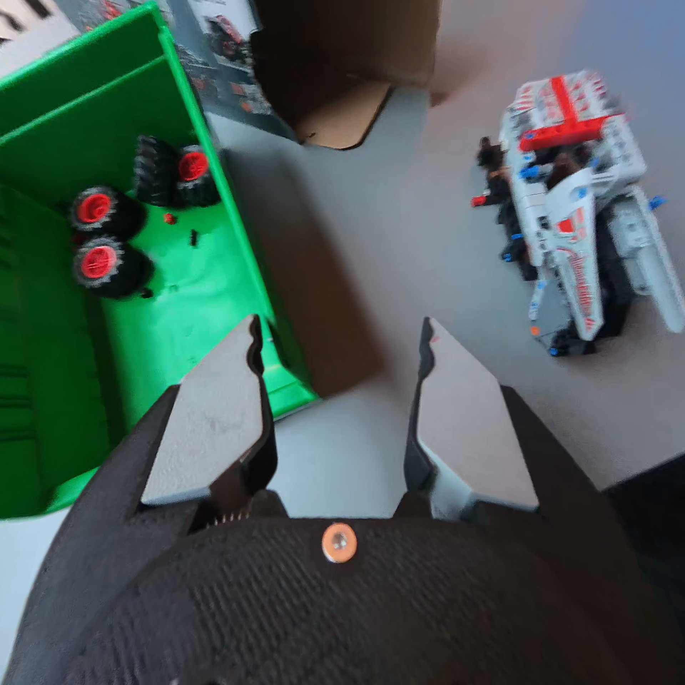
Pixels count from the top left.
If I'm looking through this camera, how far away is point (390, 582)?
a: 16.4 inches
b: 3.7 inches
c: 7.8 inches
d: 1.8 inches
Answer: d
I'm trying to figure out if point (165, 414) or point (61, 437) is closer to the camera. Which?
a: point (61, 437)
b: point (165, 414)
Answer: b
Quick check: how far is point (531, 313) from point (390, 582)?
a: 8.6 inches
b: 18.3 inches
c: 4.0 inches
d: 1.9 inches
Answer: a
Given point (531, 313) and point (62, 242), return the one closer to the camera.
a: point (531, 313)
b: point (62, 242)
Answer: a
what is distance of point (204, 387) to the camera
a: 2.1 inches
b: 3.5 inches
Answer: b
